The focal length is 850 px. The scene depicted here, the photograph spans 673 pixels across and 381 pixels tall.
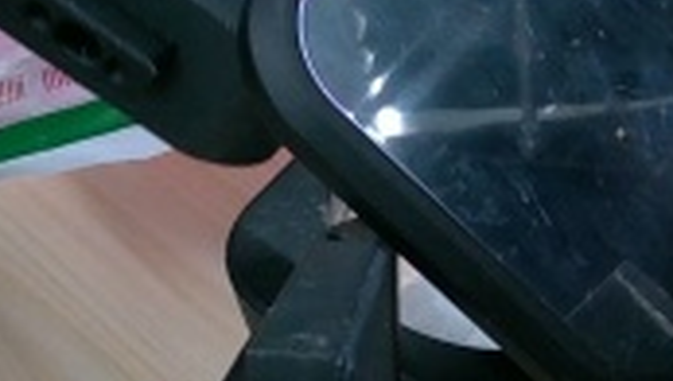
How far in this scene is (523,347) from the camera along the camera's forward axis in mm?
95

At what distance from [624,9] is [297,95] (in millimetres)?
52

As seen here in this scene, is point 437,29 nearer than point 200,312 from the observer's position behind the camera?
Yes

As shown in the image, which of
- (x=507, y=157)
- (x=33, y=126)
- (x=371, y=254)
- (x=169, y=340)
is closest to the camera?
(x=371, y=254)

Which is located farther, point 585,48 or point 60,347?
point 60,347

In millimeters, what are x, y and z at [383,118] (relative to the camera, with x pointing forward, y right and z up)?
(92, 5, 8)

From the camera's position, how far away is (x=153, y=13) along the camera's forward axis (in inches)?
4.33

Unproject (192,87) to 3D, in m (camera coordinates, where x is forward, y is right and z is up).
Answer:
(0.114, -0.018, 0.013)

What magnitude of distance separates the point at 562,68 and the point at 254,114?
0.137ft

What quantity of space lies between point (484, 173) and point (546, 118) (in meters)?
0.020

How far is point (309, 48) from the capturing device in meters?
0.104

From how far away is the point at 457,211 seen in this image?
0.289ft

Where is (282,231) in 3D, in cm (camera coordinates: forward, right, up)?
(12.0, -0.7, -0.6)

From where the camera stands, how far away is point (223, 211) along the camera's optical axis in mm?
260

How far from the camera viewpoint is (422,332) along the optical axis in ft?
0.351

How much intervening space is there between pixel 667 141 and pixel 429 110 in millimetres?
31

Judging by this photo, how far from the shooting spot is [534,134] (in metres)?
0.111

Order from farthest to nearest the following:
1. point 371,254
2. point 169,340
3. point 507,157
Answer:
1. point 169,340
2. point 507,157
3. point 371,254

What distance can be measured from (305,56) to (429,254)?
0.030m

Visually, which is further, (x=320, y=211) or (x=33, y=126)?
(x=33, y=126)

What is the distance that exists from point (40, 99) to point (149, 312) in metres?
0.077

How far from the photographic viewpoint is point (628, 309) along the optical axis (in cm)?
10.2

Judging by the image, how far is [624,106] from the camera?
0.116m
